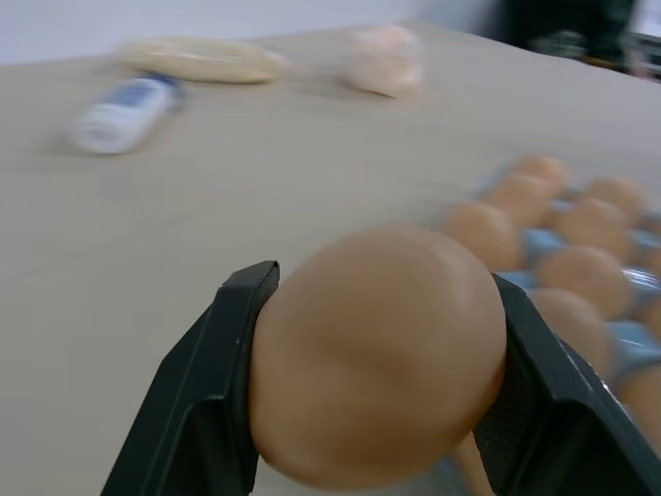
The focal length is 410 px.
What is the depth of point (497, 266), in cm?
18.9
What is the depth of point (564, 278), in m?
0.173
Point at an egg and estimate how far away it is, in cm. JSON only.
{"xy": [377, 364], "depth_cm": 6.1}
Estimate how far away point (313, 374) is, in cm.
6.3
